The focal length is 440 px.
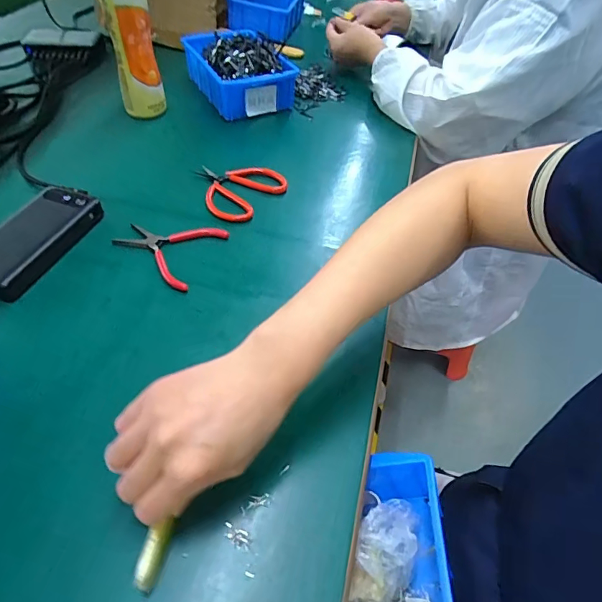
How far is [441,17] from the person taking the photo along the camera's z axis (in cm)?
96.0

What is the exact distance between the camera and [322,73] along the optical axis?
0.846 metres

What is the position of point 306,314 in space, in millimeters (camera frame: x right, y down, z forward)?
(4, 10, 329)

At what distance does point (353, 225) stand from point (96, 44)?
658mm

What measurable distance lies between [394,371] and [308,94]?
2.643 feet

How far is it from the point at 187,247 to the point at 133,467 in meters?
0.280

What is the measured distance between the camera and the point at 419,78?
0.705m

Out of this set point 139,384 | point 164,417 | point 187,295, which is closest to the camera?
point 164,417

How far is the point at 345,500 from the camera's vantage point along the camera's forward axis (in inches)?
13.08

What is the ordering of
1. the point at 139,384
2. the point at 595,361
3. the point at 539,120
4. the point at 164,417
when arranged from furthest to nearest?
the point at 595,361, the point at 539,120, the point at 139,384, the point at 164,417

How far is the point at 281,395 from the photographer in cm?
30.0

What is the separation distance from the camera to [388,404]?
1.264 meters

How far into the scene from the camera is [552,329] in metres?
1.233

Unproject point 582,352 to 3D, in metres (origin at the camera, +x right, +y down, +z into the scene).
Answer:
(0.777, 0.141, 1.220)

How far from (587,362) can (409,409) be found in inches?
19.68

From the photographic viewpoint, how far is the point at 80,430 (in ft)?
1.242

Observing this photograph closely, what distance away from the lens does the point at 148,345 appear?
1.356 ft

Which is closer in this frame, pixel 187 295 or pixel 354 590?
pixel 354 590

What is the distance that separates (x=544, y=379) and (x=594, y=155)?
1.155m

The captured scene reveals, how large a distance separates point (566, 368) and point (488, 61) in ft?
3.081

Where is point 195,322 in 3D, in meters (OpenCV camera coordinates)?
(-0.104, 0.021, 0.438)

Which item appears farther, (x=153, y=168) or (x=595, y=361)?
(x=595, y=361)

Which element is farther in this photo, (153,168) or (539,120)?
(539,120)
